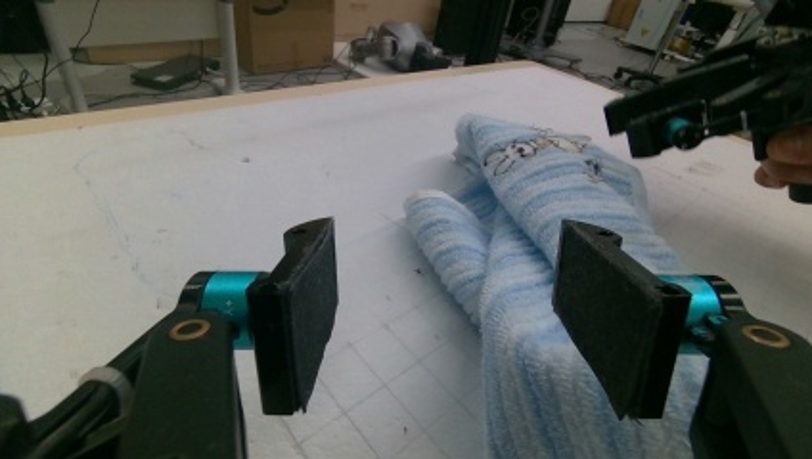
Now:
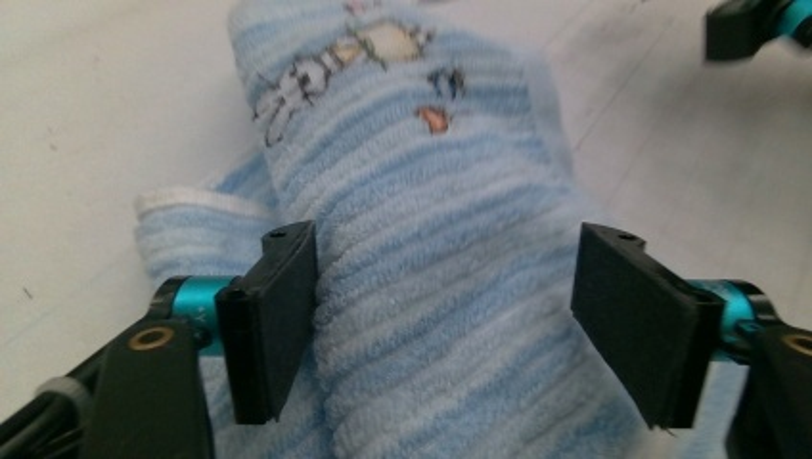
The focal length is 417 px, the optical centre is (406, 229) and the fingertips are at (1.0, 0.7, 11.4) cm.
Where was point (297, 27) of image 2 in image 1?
[513, 130]
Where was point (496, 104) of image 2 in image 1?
[615, 185]
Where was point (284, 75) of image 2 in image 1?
[508, 146]
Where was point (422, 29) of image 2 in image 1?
[579, 142]
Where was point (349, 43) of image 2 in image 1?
[543, 140]
